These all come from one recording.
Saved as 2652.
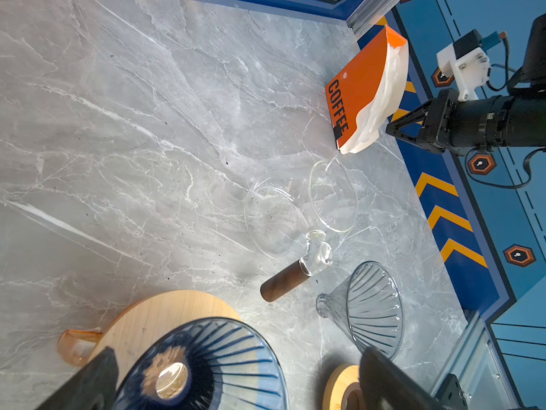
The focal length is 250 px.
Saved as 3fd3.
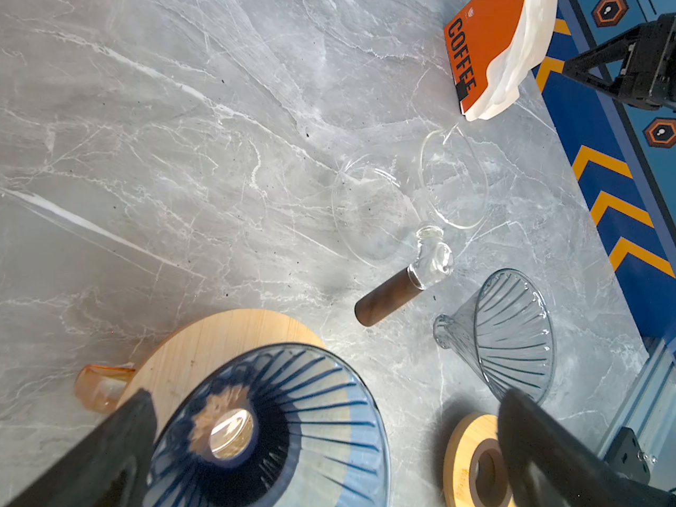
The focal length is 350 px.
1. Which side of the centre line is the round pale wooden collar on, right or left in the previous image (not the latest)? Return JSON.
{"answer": "left"}
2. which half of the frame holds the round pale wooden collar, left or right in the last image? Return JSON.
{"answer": "left"}
